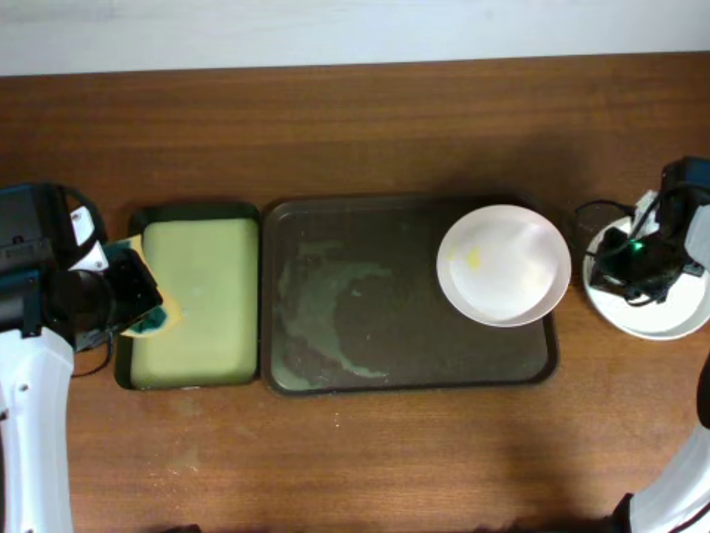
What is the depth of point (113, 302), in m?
0.619
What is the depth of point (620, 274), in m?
0.852
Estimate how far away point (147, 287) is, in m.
0.652
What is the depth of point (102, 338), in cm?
65.4
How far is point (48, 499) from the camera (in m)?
0.423
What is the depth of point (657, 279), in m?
0.822
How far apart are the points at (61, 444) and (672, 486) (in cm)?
51.8
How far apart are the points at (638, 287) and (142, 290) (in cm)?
59.2
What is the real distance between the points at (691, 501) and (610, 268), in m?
0.326
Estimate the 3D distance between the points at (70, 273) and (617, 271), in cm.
63.3
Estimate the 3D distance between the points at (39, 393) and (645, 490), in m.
0.561
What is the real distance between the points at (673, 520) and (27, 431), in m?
0.548
